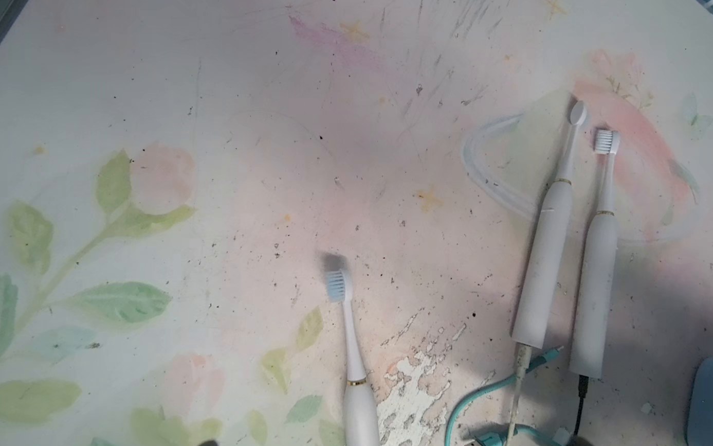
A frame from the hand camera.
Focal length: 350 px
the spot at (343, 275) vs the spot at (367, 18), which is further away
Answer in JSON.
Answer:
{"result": "spot at (367, 18)"}
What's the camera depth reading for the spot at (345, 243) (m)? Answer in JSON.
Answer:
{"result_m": 0.265}
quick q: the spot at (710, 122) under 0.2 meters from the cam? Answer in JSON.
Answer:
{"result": false}
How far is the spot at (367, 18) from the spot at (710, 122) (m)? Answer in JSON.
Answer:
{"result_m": 0.377}
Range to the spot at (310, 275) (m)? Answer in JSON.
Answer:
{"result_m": 0.259}
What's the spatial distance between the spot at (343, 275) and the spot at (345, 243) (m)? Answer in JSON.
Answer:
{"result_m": 0.026}
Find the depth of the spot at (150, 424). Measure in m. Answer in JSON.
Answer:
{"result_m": 0.232}
